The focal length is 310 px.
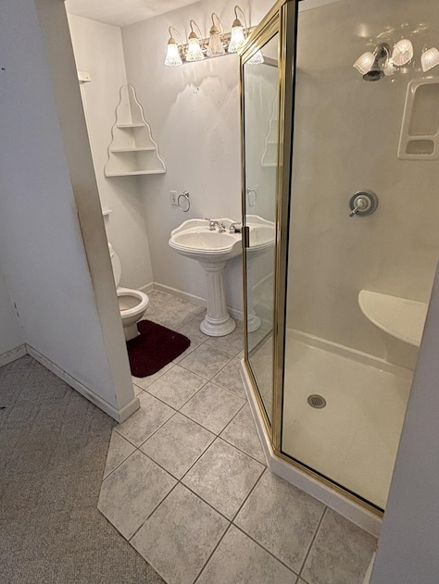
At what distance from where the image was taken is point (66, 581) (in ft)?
4.25

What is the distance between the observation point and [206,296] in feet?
9.04

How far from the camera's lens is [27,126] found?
132cm

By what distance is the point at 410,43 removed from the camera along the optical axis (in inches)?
53.6

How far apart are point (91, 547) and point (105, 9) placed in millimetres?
3104

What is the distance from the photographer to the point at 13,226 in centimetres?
186

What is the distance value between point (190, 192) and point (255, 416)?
179 centimetres

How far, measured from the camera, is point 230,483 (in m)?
1.58

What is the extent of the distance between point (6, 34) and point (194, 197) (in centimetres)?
160

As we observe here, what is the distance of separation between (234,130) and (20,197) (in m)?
1.44

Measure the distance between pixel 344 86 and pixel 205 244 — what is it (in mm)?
1432

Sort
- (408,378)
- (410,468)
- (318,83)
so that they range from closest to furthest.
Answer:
(410,468)
(318,83)
(408,378)

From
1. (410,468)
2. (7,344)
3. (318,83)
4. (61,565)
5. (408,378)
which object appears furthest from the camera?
(7,344)

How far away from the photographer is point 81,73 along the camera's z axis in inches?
82.6

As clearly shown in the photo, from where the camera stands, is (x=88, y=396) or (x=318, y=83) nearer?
(x=318, y=83)

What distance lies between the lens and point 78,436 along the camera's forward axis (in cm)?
186

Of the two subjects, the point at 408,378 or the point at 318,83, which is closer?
the point at 318,83

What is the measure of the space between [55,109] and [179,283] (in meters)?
2.14

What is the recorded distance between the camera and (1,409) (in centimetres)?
207

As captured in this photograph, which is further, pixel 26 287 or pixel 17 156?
pixel 26 287

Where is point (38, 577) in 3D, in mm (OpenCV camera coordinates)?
(-691, 1075, 1309)

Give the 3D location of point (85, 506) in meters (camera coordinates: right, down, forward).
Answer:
(-0.61, 0.96, 1.53)

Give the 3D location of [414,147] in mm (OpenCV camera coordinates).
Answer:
(997, -749, 1529)
